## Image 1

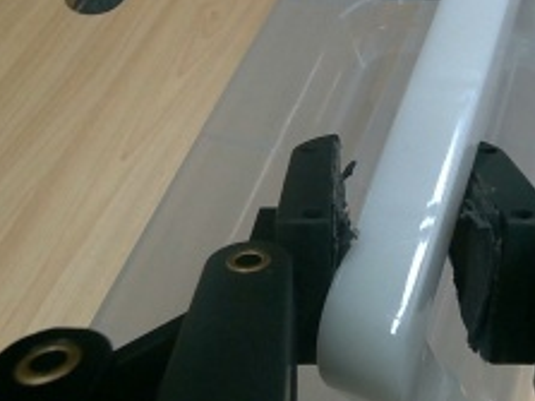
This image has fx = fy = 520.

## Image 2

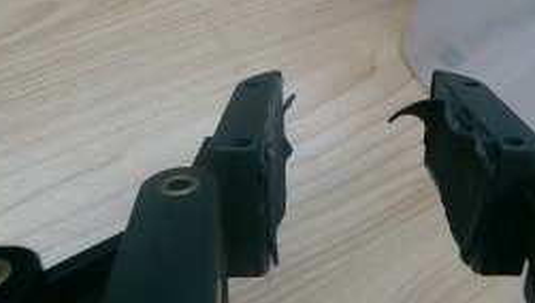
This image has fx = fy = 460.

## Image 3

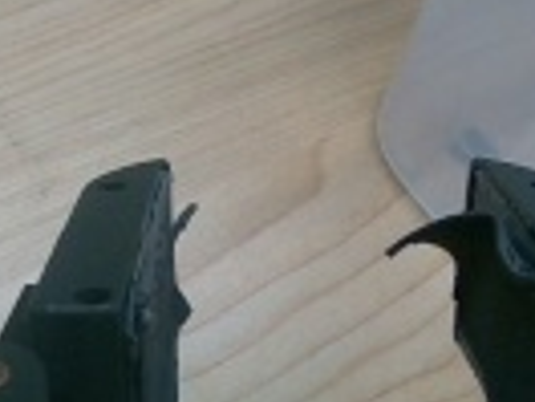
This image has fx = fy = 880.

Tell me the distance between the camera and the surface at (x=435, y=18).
20.2 centimetres
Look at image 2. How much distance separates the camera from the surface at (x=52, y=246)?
18.5 centimetres
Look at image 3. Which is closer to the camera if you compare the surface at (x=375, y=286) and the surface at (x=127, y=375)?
the surface at (x=127, y=375)
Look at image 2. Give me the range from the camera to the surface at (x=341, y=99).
22.3 centimetres
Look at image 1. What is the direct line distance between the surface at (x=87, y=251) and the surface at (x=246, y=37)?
19.3 centimetres
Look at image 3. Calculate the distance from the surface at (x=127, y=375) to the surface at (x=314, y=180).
15.1 centimetres
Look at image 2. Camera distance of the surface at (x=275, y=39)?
23.8 centimetres
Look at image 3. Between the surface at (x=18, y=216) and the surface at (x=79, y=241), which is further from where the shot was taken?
the surface at (x=18, y=216)
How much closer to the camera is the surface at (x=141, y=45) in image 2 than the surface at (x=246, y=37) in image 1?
17.7 centimetres
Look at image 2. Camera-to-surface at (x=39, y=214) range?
19.1 centimetres
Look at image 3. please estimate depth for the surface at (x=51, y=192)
21.0 centimetres
